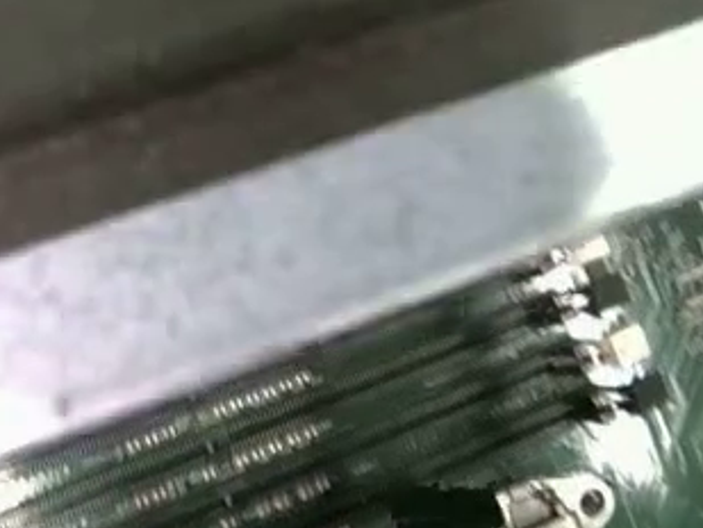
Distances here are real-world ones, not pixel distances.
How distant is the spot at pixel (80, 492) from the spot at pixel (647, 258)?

approx. 12.5 cm

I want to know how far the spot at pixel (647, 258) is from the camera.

approx. 19.5 cm

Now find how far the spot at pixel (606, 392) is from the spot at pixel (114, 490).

approx. 9.6 cm

